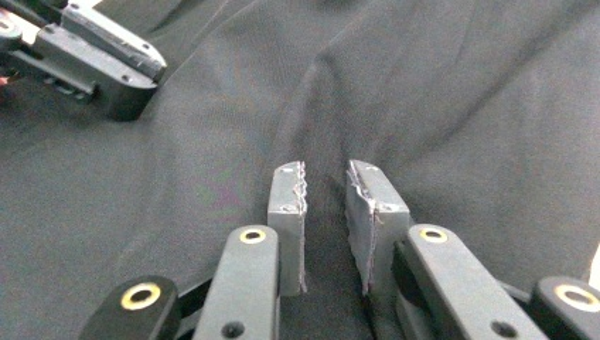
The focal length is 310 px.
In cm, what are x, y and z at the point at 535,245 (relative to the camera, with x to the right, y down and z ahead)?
(8.8, 2.8, 11.3)

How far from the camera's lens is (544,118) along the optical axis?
0.150m

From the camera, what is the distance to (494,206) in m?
0.126

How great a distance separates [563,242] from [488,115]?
0.243ft

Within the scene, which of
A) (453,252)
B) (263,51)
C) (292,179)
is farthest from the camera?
(263,51)

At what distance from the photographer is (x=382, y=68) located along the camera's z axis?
17.7 centimetres

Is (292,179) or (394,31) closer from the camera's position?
(292,179)

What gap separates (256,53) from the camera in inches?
7.64

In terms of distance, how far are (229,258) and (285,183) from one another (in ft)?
0.114

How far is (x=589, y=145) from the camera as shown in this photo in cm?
13.1

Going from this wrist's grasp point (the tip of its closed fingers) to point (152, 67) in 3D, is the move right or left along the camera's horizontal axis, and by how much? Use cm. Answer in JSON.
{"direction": "left", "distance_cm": 8.7}

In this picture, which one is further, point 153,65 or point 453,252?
point 153,65

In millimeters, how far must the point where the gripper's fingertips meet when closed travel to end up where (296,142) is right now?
58

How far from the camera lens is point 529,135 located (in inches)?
5.69

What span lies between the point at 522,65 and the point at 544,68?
11mm

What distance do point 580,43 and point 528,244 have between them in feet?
0.443

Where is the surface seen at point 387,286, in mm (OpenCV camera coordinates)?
(24, 31, 83)

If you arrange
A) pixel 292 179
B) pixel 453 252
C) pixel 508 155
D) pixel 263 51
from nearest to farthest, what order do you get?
1. pixel 453 252
2. pixel 292 179
3. pixel 508 155
4. pixel 263 51

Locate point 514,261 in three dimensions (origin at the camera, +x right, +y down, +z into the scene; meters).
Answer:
(0.079, 0.033, 0.111)

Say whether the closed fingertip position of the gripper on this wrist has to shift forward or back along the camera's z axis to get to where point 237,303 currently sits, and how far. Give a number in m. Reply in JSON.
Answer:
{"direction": "back", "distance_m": 0.060}

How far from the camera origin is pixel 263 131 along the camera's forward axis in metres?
0.173

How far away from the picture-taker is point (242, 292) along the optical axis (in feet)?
0.182

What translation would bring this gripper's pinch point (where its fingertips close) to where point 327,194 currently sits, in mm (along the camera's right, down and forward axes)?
(4, 3, 29)

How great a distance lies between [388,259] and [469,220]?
0.061 metres

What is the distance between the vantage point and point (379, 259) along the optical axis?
82mm

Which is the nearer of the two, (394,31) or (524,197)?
(524,197)

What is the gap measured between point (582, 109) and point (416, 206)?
98 millimetres
